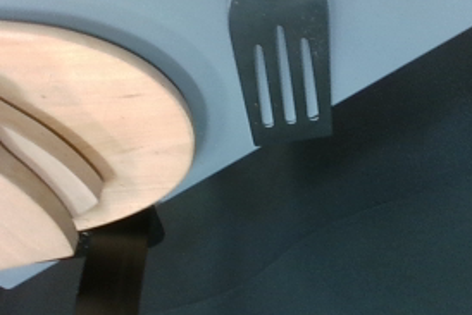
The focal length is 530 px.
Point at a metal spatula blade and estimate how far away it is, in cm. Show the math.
Position in the image: (278, 11)
Edge pixels: (236, 63), (328, 50)
Apparent size = sqrt((328 - 236)**2 + (63 - 50)**2) = 93 px
Physical size ~ 4.2 cm
Distance from the camera = focal length * physical size / apparent size = 530 * 4.2 / 93 = 23.9 cm
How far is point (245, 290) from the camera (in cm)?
43.2
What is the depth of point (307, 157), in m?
0.474
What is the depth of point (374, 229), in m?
0.389
